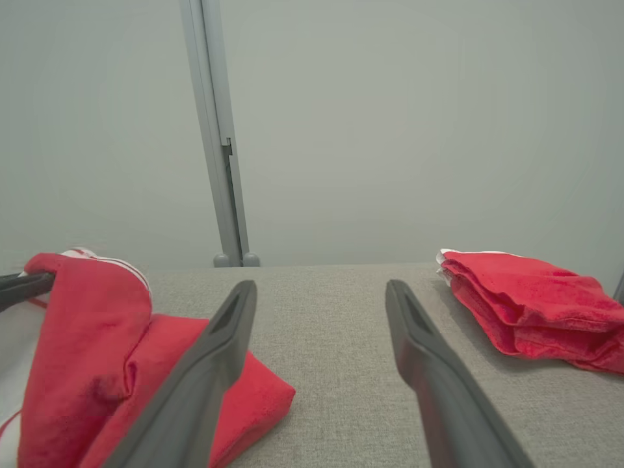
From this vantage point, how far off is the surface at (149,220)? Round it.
Roughly 74 centimetres.
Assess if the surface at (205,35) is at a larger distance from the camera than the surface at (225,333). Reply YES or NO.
YES.
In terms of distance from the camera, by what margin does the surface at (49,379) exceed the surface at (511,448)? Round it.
Roughly 7 centimetres.
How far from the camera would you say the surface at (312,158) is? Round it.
Roughly 70 centimetres.
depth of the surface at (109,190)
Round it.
Roughly 72 centimetres.
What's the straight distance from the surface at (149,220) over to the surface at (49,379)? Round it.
Roughly 68 centimetres.
